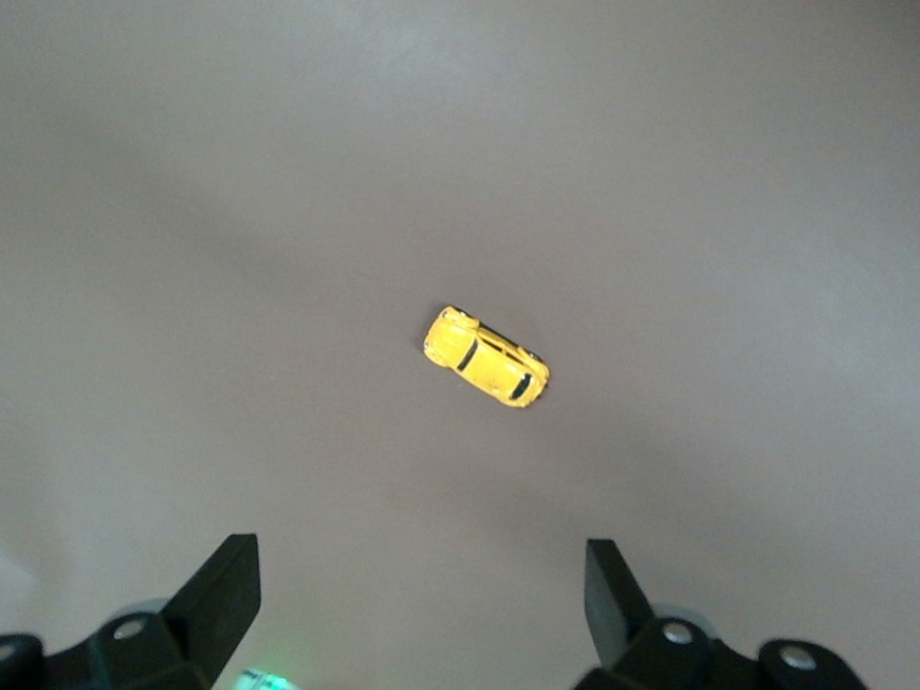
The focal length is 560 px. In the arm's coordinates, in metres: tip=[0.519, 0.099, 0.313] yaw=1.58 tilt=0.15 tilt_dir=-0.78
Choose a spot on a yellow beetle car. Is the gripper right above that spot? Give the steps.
Yellow beetle car: pixel (462, 344)
Where the gripper would land: (483, 344)
Error right in the picture: about -0.017 m
Error up in the picture: about 0.000 m
Picture right, in the arm's axes = (cos(yaw), sin(yaw)) = (cos(1.58), sin(1.58)) = (-0.009, 1.000)
Picture up, in the arm's axes = (-sin(yaw), cos(yaw)) = (-1.000, -0.009)
Move = error right * picture right + error up * picture up = -0.017 * (-0.009, 1.000) + 0.000 * (-1.000, -0.009) = (0.000, -0.017) m
New position = tip + move = (0.519, 0.099) + (0.000, -0.017) = (0.519, 0.082) m
Distance to move = sqrt(0.000^2 + (-0.017)^2) = 0.017 m
Lined up (within 0.02 m)? 0.017 < 0.02, so yes
